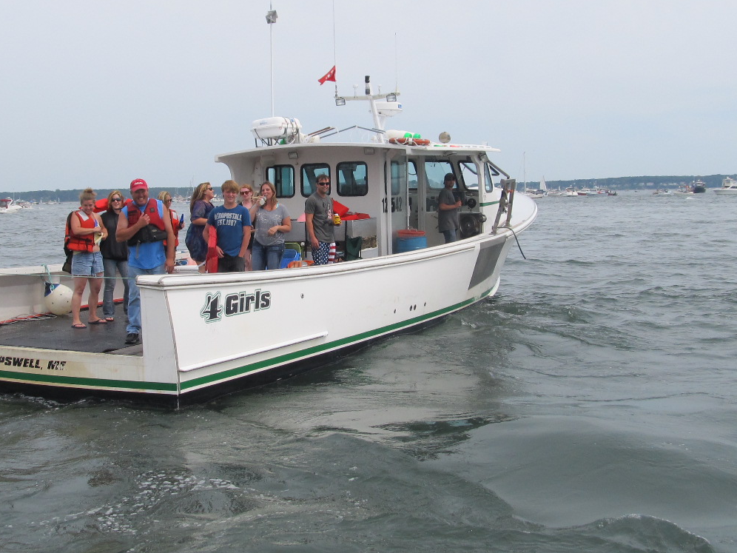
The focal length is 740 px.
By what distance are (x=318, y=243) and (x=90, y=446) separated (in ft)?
13.2

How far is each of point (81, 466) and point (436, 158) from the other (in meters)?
7.89

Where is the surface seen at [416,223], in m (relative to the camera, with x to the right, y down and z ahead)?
(0.72, -0.83, 11.57)

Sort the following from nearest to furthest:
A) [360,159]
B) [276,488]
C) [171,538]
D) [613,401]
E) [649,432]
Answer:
[171,538] → [276,488] → [649,432] → [613,401] → [360,159]

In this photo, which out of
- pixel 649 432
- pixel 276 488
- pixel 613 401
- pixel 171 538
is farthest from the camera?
pixel 613 401

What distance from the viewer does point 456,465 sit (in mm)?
5181

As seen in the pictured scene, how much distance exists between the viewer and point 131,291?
721 cm

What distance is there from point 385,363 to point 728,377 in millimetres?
3463

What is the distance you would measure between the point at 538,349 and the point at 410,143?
127 inches

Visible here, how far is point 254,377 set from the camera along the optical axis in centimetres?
699

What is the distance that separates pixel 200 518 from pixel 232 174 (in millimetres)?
7146

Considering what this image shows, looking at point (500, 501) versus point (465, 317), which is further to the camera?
point (465, 317)

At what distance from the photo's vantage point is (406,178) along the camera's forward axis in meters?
11.0

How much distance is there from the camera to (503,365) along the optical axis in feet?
27.5

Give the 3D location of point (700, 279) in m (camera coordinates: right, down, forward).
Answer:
(6.78, 0.04, 15.86)

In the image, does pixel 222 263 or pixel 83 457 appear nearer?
pixel 83 457

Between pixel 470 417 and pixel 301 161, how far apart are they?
16.6ft

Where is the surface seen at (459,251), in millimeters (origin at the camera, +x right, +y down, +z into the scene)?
(1197, -345, 10055)

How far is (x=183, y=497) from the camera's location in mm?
4439

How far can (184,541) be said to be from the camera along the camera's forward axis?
3849 mm

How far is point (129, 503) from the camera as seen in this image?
434cm

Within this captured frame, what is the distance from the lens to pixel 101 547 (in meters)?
3.75

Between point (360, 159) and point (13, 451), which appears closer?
point (13, 451)
